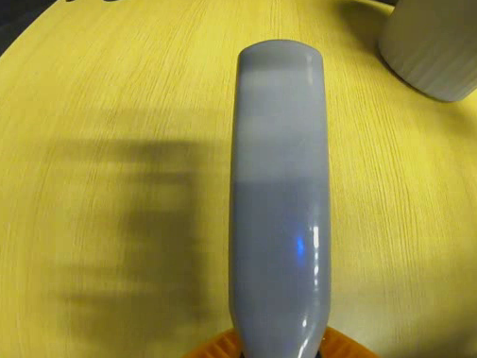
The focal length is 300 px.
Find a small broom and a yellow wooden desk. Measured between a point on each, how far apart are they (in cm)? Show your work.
Small broom: pixel (280, 195), depth: about 11.2 cm
Yellow wooden desk: pixel (74, 156), depth: about 24.4 cm
Gap in the image plane: about 20.5 cm
Depth gap = 24.4 - 11.2 = 13.2 cm
Total distance = sqrt(gap in the image plane^2 + depth gap^2) = sqrt(20.5^2 + 13.2^2) = 24.4 cm
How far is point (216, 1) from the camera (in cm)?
39.6
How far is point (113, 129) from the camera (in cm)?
26.5
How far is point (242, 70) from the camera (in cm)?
12.6
